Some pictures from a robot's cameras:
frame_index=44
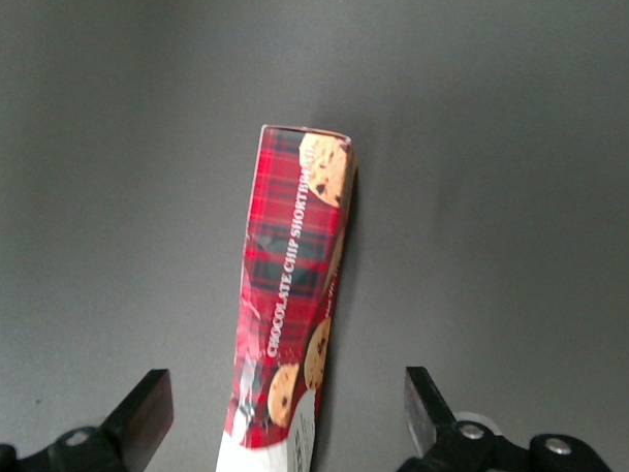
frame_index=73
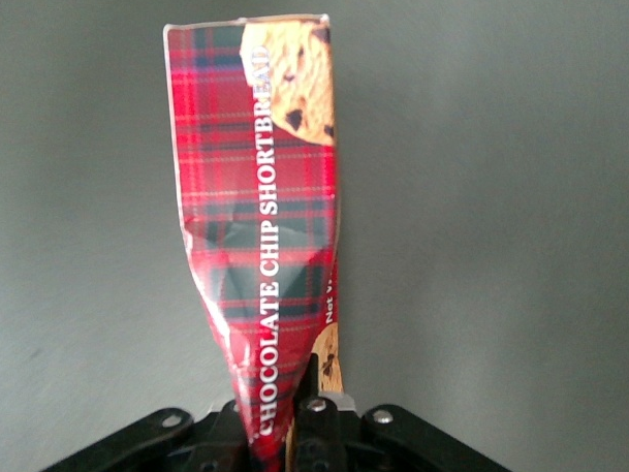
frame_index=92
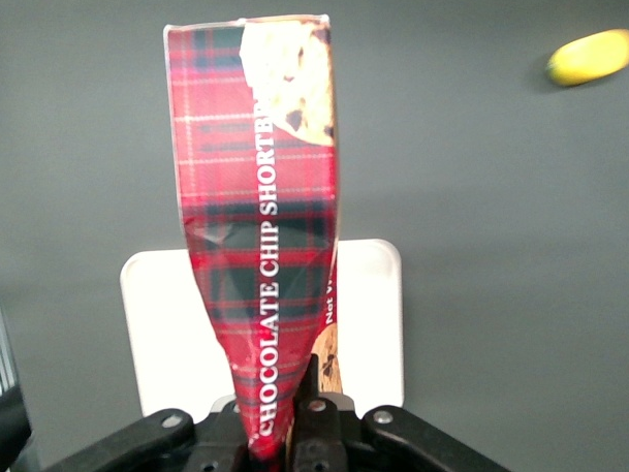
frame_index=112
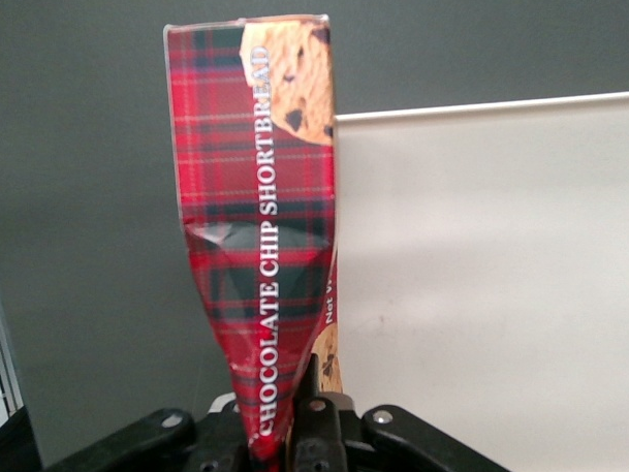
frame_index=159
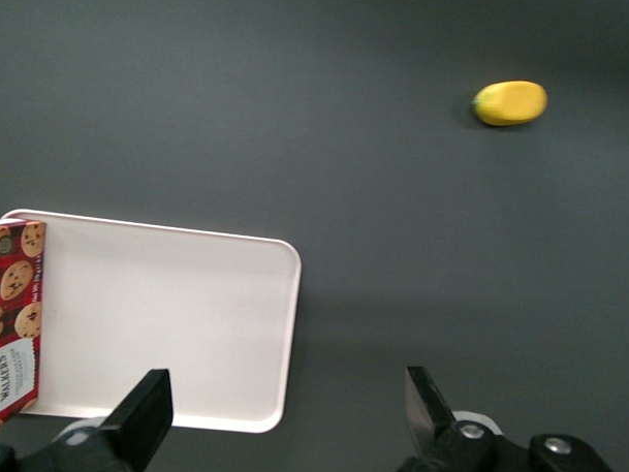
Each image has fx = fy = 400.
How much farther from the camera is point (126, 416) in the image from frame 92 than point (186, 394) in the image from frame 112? 268 mm
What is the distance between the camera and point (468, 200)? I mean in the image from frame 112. 265 mm
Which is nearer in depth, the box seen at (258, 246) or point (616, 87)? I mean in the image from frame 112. the box seen at (258, 246)
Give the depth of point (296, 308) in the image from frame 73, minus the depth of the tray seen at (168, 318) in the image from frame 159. -424 mm
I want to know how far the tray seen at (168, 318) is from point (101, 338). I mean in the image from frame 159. 90 mm
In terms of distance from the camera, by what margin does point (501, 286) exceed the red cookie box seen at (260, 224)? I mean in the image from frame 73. 111 mm
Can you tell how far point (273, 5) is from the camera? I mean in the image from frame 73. 211 mm
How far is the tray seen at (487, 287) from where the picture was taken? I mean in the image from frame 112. 275 mm
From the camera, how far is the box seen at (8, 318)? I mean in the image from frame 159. 454 mm
